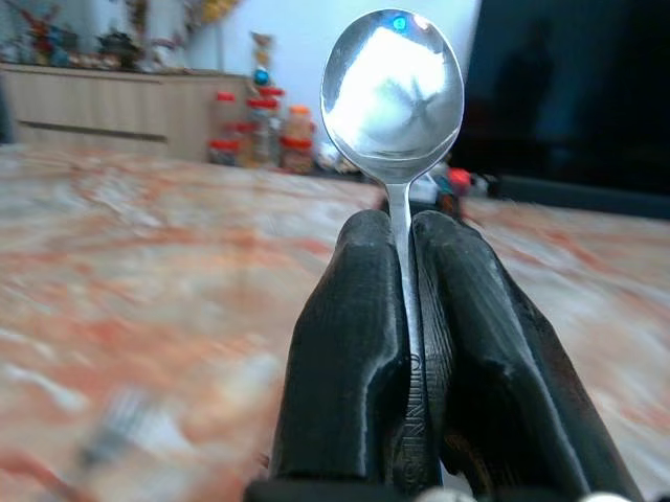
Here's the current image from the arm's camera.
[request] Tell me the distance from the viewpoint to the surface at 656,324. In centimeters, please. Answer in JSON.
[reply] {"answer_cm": 42.5}
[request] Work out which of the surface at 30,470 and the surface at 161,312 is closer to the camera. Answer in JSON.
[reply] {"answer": "surface at 30,470"}
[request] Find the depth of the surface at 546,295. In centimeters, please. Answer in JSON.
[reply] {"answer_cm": 47.2}
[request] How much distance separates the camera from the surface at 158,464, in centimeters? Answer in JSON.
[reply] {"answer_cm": 23.4}
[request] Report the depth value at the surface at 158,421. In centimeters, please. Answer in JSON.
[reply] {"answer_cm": 26.2}
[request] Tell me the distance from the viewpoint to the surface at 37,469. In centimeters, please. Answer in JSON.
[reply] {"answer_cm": 22.8}
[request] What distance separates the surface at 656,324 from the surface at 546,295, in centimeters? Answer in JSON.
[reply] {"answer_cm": 10.2}
